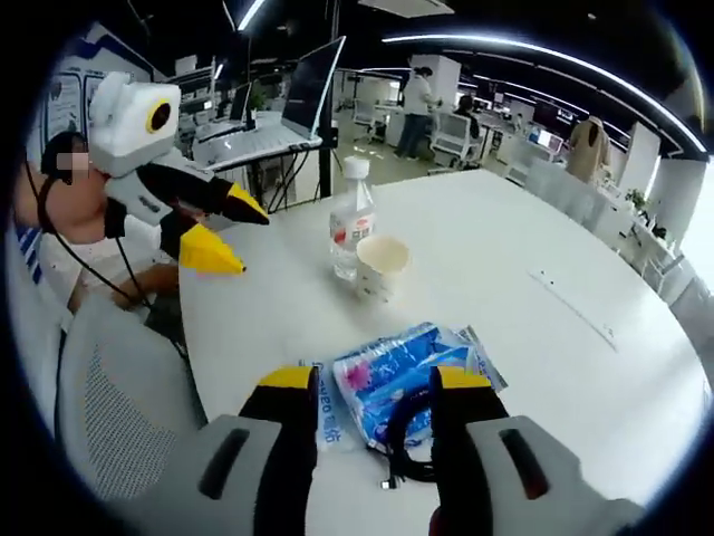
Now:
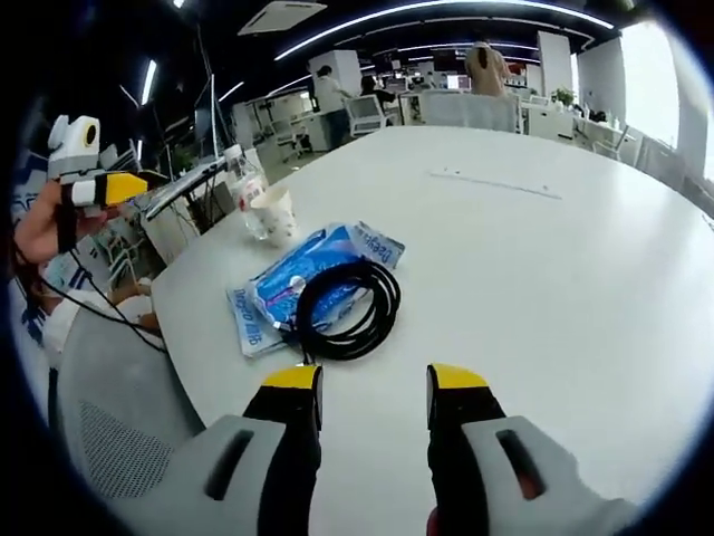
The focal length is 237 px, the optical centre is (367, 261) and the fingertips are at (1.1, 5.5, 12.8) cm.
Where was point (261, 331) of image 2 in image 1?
[339, 426]
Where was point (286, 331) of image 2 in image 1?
[379, 451]
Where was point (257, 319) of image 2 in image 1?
[335, 410]
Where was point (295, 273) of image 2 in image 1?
[401, 383]
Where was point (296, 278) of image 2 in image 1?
[400, 391]
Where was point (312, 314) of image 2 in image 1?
[405, 431]
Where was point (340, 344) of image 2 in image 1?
[424, 468]
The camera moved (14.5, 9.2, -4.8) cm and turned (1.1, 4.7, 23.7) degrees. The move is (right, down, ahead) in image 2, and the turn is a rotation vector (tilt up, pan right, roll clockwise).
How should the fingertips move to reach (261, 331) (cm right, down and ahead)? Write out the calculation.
Match in image 1: (339, 426)
Lens distortion: too large to triangulate
Depth by eye ≈ 23.4 cm
Right of the camera ≈ -11.6 cm
Down from the camera ≈ 7.7 cm
Offset = (right, down, depth) - fingertips = (-11.6, 7.7, 23.4) - (1.1, 5.5, 12.8) = (-12.7, 2.2, 10.6) cm
Between the fingers? no
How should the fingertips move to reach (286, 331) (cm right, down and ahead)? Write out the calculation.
Match in image 1: (379, 451)
Lens distortion: too large to triangulate
Depth by eye ≈ 22.2 cm
Right of the camera ≈ -8.2 cm
Down from the camera ≈ 7.1 cm
Offset = (right, down, depth) - fingertips = (-8.2, 7.1, 22.2) - (1.1, 5.5, 12.8) = (-9.3, 1.6, 9.4) cm
Between the fingers? no
